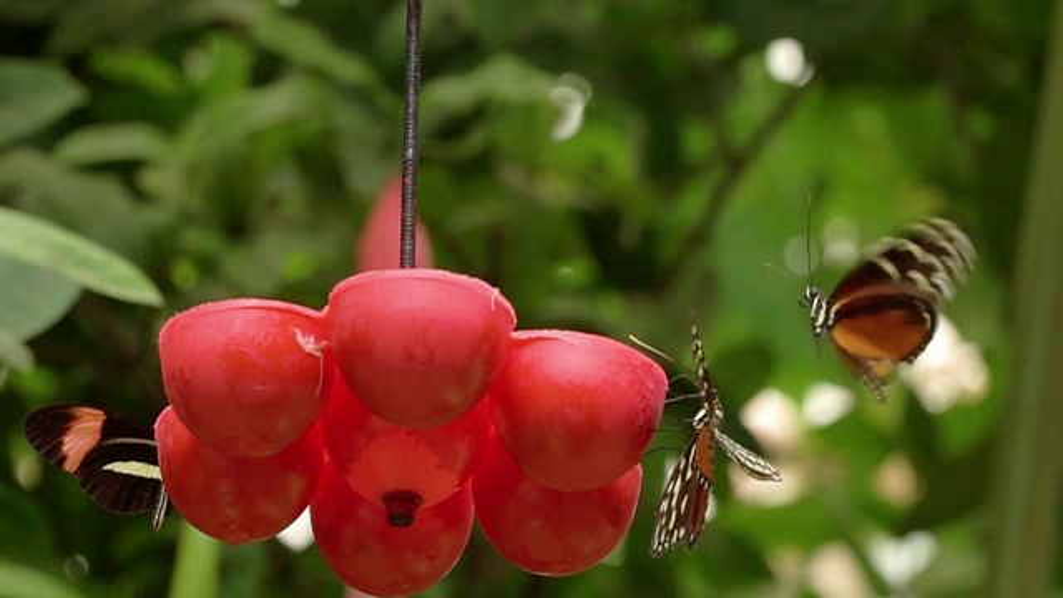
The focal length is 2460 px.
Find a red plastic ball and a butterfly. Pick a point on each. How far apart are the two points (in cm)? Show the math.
Red plastic ball: pixel (419, 343), depth ≈ 63.8 cm
Butterfly: pixel (700, 469), depth ≈ 70.1 cm
Difference across the image ≈ 8.6 cm
Depth difference = 70.1 − 63.8 = 6.3 cm
Distance = √(difference across the image² + depth difference²) = √(8.6² + 6.3²) = 10.7 cm
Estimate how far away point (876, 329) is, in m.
0.74
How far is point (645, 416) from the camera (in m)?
0.66
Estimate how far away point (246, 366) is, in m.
0.65
